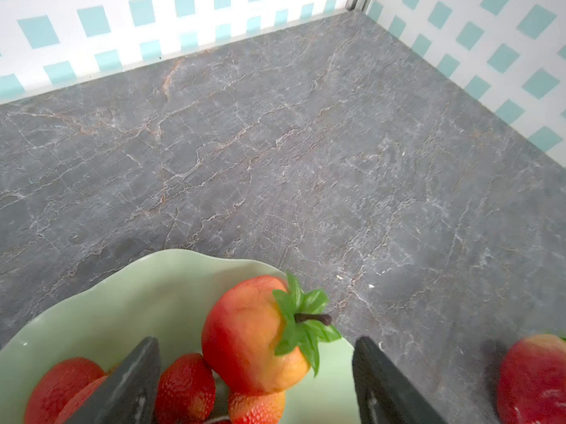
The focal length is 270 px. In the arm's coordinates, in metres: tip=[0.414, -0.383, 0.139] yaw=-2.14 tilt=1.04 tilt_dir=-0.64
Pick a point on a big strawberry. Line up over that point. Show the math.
Big strawberry: pixel (249, 335)
Spot straight below the gripper: (240, 365)
Error right in the picture ≈ 0.003 m
Error up in the picture ≈ 0.012 m
Picture right, in the arm's axes = (cos(yaw), sin(yaw)) = (cos(-2.14), sin(-2.14)) = (-0.539, -0.842)
Picture up, in the arm's axes = (-sin(yaw), cos(yaw)) = (0.842, -0.539)
Move = error right · picture right + error up · picture up = 0.003 · (-0.539, -0.842) + 0.012 · (0.842, -0.539) = (0.008, -0.009) m
Goal = tip + move = (0.414, -0.383) + (0.008, -0.009) = (0.422, -0.392) m
Distance to move = √(0.008² + (-0.009)²) = 0.012 m
Lined up already (within 0.02 m)? 0.012 < 0.02, so yes
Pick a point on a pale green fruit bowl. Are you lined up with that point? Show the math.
Pale green fruit bowl: pixel (99, 322)
Spot straight below the gripper: (240, 365)
Error right in the picture ≈ -0.084 m
Error up in the picture ≈ 0.024 m
Picture right, in the arm's axes = (cos(yaw), sin(yaw)) = (cos(-2.14), sin(-2.14)) = (-0.539, -0.842)
Picture up, in the arm's axes = (-sin(yaw), cos(yaw)) = (0.842, -0.539)
Move = error right · picture right + error up · picture up = -0.084 · (-0.539, -0.842) + 0.024 · (0.842, -0.539) = (0.065, 0.058) m
Goal = tip + move = (0.414, -0.383) + (0.065, 0.058) = (0.479, -0.325) m
Distance to move = √(0.065² + 0.058²) = 0.087 m
Lined up (within 0.02 m)? 0.087 ≥ 0.02, so no
